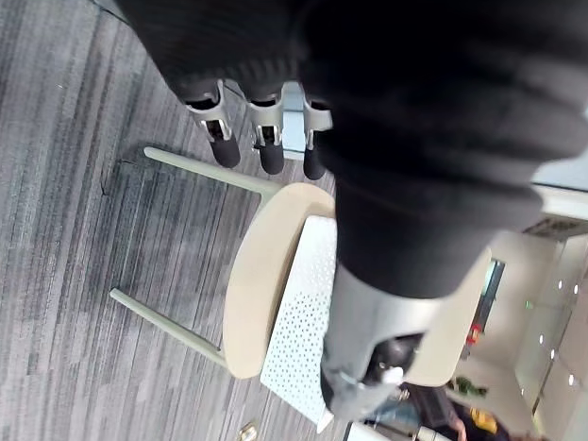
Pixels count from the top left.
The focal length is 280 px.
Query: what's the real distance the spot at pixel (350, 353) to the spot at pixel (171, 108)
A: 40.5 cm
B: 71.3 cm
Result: B
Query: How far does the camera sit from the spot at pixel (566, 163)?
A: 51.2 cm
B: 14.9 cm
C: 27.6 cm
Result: A
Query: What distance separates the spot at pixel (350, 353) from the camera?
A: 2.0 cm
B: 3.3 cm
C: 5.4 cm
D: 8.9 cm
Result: D
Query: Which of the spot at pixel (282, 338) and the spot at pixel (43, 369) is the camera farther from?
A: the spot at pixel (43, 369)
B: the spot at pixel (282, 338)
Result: A
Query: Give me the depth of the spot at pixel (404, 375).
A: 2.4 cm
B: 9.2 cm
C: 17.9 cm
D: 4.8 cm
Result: B
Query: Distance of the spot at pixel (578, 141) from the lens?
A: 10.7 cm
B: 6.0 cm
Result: B
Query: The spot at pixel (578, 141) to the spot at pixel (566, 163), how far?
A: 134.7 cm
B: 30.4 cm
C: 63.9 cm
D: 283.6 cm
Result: C
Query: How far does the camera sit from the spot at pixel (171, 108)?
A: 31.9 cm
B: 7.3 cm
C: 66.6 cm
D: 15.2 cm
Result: C
